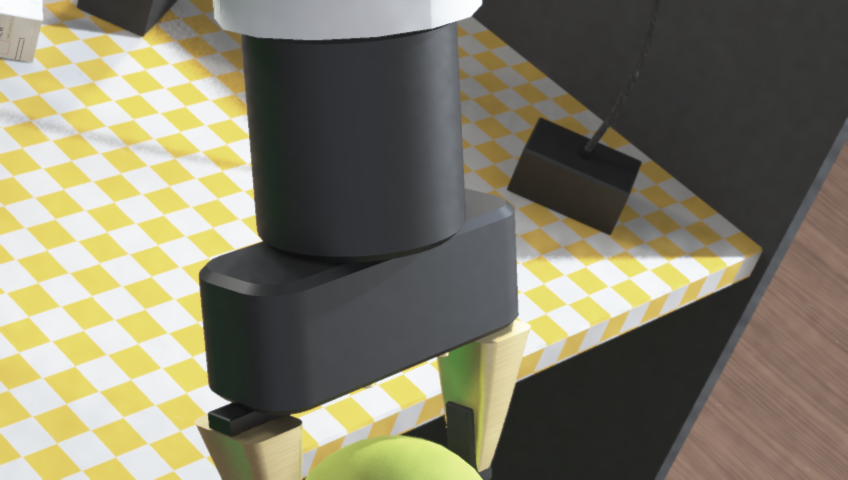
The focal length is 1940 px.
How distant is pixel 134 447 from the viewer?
44.23 inches

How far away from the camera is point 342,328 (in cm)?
59.8

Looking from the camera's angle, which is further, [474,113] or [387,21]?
[474,113]

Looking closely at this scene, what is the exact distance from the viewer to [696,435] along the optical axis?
8.989 feet

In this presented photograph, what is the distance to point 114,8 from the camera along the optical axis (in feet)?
4.801

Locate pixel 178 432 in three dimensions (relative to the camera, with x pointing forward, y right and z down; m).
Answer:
(1.145, -0.145, 0.114)

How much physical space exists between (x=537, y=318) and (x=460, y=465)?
700 mm

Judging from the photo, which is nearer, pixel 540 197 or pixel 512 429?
pixel 540 197

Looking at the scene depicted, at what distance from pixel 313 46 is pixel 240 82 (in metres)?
0.898

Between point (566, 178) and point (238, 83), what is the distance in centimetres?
25.8

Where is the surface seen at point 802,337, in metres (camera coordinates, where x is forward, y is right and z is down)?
(3.020, 0.590, 0.152)

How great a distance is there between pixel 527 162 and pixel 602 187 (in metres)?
0.059

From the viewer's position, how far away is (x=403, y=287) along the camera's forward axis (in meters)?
0.614

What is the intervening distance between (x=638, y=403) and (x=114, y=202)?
0.541 m

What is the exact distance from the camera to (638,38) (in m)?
1.544

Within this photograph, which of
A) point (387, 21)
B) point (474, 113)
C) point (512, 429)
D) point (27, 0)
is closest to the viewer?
point (387, 21)

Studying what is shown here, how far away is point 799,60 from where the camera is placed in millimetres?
1446

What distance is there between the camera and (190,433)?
114.7 cm

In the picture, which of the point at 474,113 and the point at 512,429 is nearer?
the point at 474,113

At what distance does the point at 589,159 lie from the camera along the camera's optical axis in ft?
4.769

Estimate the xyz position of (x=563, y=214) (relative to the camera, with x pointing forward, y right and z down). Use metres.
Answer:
(1.457, 0.105, -0.019)

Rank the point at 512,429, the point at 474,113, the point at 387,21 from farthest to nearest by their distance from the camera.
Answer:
the point at 512,429, the point at 474,113, the point at 387,21

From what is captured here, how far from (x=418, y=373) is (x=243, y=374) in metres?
0.667
